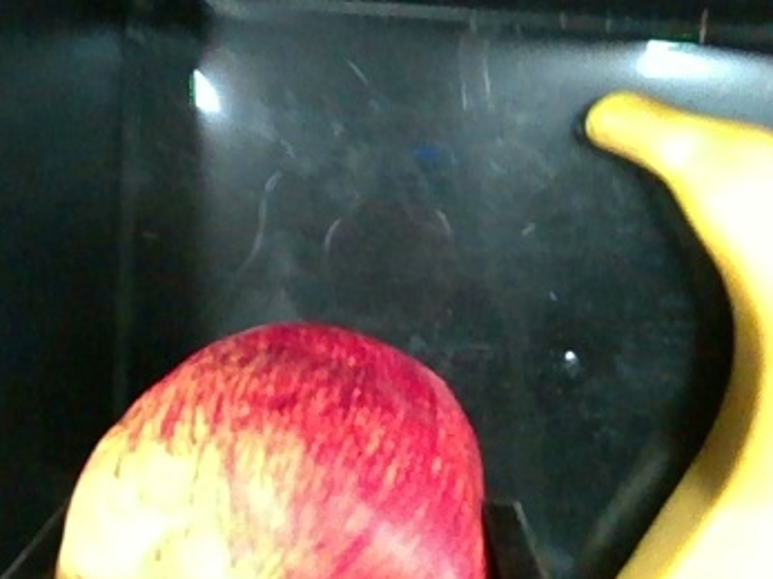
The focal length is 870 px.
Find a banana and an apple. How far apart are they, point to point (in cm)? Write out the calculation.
Banana: at (756, 506), depth ≈ 24.1 cm
Apple: at (272, 564), depth ≈ 11.4 cm
Gap in the image plane ≈ 12.9 cm
Depth gap = 24.1 − 11.4 = 12.7 cm
Total distance = √(gap in the image plane² + depth gap²) = √(12.9² + 12.7²) = 18.1 cm
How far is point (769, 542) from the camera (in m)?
0.240
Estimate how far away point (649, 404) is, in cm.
28.1
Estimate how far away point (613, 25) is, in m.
0.265
